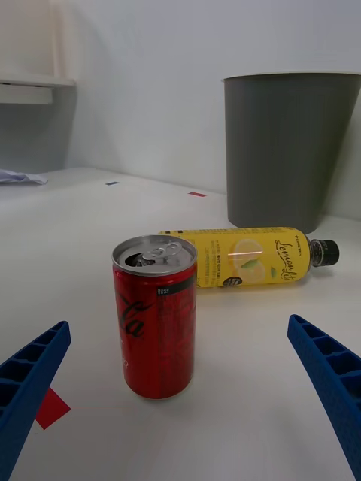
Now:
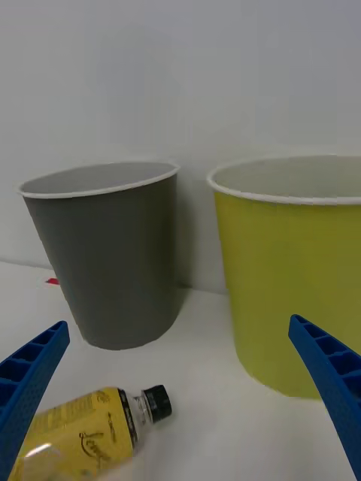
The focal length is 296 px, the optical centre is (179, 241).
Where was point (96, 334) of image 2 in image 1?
[252, 219]
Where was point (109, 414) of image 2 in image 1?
[296, 236]
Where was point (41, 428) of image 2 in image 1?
[245, 231]
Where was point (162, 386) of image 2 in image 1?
[332, 241]
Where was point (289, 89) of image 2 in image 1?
out of view
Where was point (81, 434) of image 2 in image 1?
[276, 241]
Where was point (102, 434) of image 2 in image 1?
[291, 246]
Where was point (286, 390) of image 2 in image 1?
out of view
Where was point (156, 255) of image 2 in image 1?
[327, 152]
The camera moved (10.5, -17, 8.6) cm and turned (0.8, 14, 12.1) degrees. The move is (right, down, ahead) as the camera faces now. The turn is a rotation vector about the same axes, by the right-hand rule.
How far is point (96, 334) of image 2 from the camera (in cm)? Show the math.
Same point in image 1: (252, 219)
Lens distortion: small
Without the rotation = (252, 219) rotated by (-0.8, -14, -12.1) degrees = (173, 217)
Parallax in y = 217 − 334 = -117 px
Pixels from centre = 217 − 241 = -24 px
Depth = (focal length × move down − pixels from centre × move ahead) ÷ parallax = (296 × (-17) − (-24) × 8.6) ÷ (-117) = (-5032 − (-206.4)) ÷ (-117) = -4825.6 ÷ (-117) = 41.2 cm
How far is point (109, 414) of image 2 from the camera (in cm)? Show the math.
Same point in image 1: (296, 236)
Lens distortion: small
Without the rotation = (296, 236) rotated by (-0.8, -14, -12.1) degrees = (216, 225)
Parallax in y = 225 − 414 = -189 px
Pixels from centre = 225 − 241 = -16 px
Depth = (focal length × move down − pixels from centre × move ahead) ÷ parallax = (296 × (-17) − (-16) × 8.6) ÷ (-189) = (-5032 − (-137.6)) ÷ (-189) = -4894.4 ÷ (-189) = 25.9 cm
